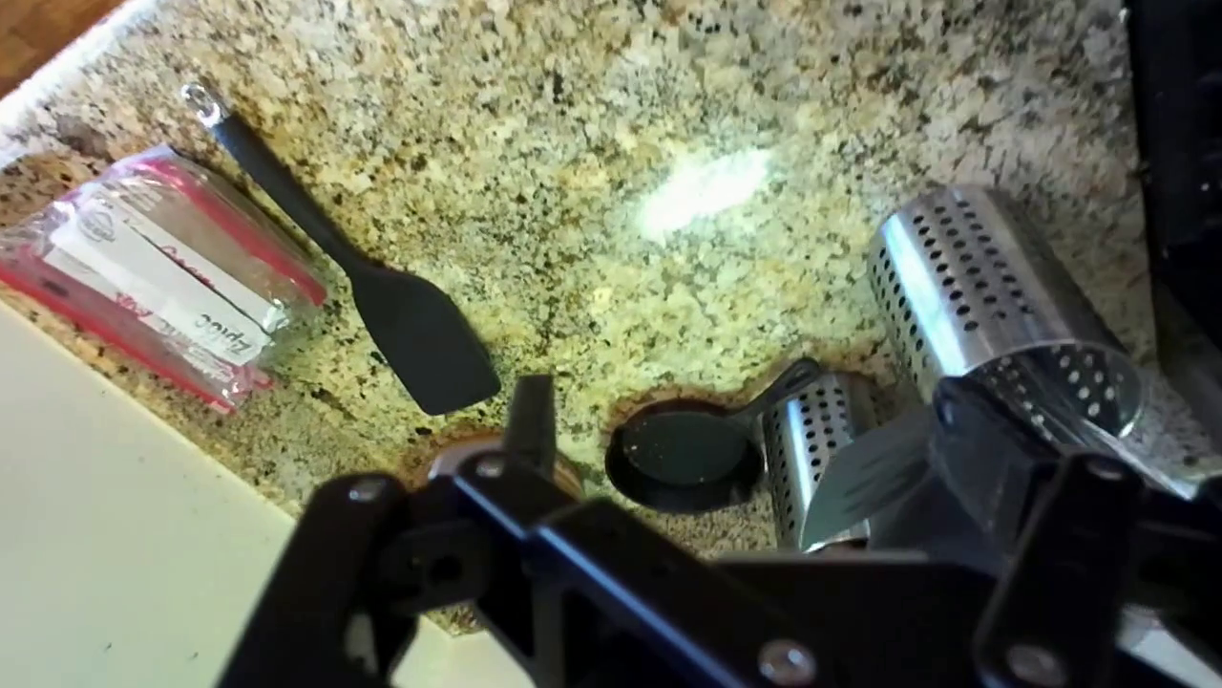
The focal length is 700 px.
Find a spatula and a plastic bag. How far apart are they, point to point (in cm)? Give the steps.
Spatula: at (419, 334), depth ≈ 63.9 cm
Plastic bag: at (162, 276), depth ≈ 53.2 cm
Gap across the image ≈ 17.0 cm
Depth gap = 63.9 - 53.2 = 10.7 cm
Total distance = √(gap across the image² + depth gap²) = √(17.0² + 10.7²) = 20.1 cm
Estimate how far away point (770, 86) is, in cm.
48.1
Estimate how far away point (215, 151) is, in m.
0.54
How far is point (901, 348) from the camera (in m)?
0.49
